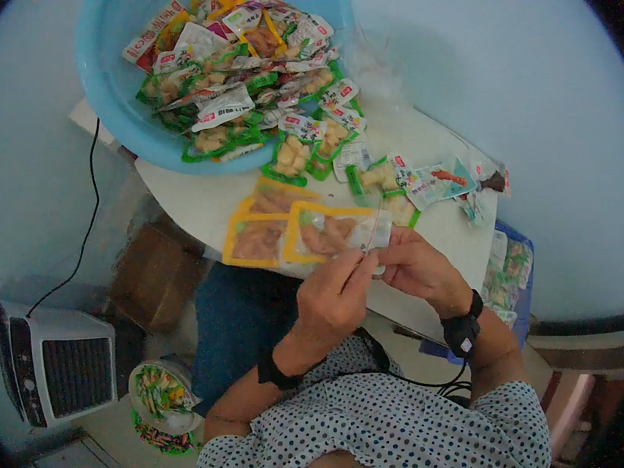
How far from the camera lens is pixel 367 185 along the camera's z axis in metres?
0.384

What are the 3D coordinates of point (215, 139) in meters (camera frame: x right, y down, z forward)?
(-0.129, -0.127, 0.287)

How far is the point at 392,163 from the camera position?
1.331ft

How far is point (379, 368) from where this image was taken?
0.403 metres

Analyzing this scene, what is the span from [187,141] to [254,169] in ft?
0.415

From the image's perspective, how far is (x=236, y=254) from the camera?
0.341 metres

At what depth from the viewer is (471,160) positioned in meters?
0.428

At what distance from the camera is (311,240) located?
0.309 metres

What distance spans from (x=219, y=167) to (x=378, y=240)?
271 millimetres

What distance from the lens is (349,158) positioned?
1.333ft

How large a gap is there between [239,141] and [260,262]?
0.587 feet

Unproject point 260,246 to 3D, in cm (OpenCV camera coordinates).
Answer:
(-7.3, 1.8, 33.8)

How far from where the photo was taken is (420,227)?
37.9 cm

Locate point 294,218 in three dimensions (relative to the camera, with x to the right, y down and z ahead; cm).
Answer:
(-2.4, -2.1, 32.4)

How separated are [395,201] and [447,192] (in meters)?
0.115

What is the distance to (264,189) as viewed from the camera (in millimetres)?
376

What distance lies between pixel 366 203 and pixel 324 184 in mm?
78
